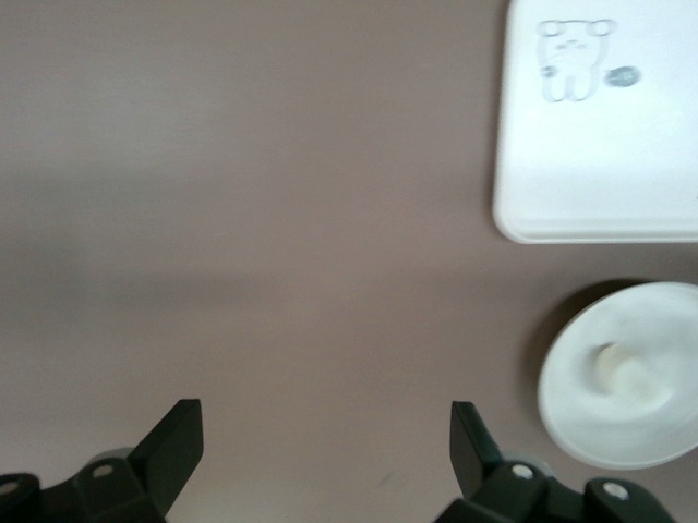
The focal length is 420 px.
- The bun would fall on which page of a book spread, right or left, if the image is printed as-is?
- Right.
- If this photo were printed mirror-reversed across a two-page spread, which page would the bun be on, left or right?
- Left.
